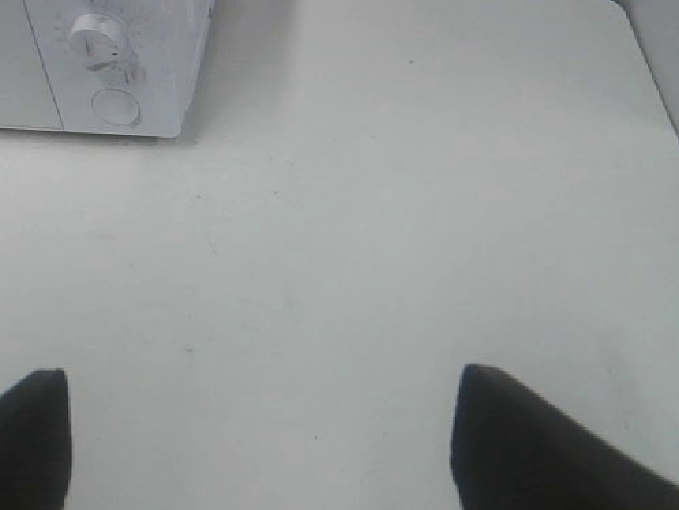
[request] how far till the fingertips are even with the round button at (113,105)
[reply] Around 16.4 in.
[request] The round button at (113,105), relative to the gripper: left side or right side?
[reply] Left.
